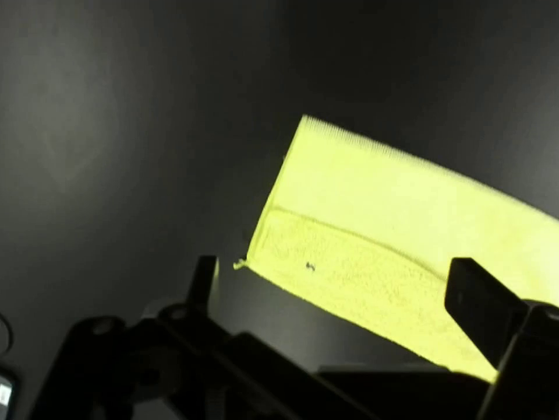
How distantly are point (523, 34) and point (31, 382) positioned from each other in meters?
0.55

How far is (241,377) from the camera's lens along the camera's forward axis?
0.276 ft

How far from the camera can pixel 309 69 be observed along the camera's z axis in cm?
32.0

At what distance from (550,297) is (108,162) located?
0.38m

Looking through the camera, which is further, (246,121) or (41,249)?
(41,249)

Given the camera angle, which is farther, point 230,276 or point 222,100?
point 230,276

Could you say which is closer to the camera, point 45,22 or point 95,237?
point 45,22

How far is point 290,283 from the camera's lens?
37.2 centimetres

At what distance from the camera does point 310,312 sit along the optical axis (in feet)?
1.25

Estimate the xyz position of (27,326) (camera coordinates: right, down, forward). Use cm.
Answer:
(-26.0, 12.0, 42.5)

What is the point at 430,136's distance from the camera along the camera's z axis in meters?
0.33

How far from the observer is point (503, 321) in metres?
0.13

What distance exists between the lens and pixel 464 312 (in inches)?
5.95

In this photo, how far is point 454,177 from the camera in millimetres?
330

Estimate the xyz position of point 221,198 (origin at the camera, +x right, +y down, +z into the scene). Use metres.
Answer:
(-0.049, -0.010, 0.359)

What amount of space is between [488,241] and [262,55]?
22.4cm

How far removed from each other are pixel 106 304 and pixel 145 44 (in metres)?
0.24
